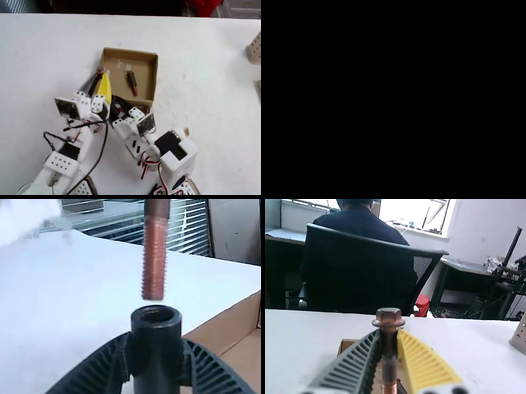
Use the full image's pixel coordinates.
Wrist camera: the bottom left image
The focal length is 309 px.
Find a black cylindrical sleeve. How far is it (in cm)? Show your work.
Position in the image: (155, 328)
Endpoints: (130, 356), (182, 356)
Apparent span = 182 − 130 = 52 px
Physical span ≈ 1.9 cm
Depth = focal length × physical span / apparent span = 309 × 1.9 / 52 = 11.3 cm
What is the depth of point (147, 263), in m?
0.103
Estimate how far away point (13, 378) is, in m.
0.245
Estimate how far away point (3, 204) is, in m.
0.054
